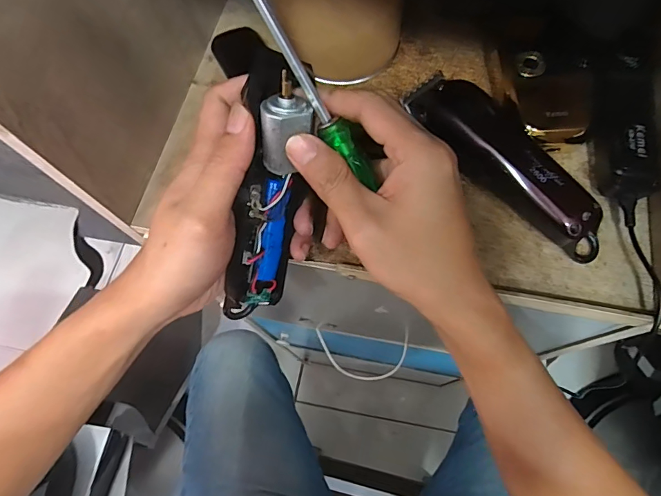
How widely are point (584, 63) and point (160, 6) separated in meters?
0.318

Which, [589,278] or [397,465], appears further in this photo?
[397,465]

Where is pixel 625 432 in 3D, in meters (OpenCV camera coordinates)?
(0.703, 0.438, 0.935)

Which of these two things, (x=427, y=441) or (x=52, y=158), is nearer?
(x=52, y=158)

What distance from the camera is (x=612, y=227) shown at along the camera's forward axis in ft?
0.961

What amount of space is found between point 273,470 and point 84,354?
382 mm

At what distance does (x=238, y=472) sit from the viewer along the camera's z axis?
54.5cm

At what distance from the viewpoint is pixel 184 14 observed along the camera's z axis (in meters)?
0.340

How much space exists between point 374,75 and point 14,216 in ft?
4.771

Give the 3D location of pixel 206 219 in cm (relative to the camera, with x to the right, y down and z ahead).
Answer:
(-6.6, -1.5, 23.5)

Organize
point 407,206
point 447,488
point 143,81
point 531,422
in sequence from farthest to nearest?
1. point 447,488
2. point 143,81
3. point 531,422
4. point 407,206

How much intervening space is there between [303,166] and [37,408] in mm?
208

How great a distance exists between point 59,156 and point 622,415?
1190 mm

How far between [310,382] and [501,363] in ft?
3.136

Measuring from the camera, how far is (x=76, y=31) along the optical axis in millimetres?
244

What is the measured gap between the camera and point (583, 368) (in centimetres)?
104.9

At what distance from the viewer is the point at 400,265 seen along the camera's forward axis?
22.6 cm

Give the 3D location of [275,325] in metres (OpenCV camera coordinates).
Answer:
(-0.092, 0.133, 0.734)

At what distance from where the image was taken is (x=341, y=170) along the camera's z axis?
0.766 feet

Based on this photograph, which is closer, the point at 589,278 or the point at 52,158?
the point at 52,158

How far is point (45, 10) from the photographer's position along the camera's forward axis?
224mm

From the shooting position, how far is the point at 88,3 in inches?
9.68

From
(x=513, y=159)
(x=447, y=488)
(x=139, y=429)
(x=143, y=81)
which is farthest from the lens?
(x=139, y=429)
